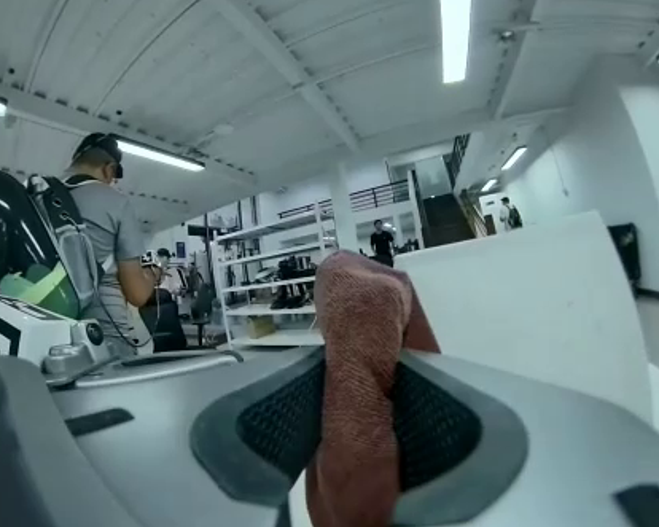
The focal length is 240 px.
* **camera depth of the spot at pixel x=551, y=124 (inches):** 94.8
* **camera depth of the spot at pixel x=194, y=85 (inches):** 68.7
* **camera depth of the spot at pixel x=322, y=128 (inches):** 110.3
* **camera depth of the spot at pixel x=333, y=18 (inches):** 49.3
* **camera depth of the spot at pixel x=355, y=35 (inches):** 56.1
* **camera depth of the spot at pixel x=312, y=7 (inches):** 45.2
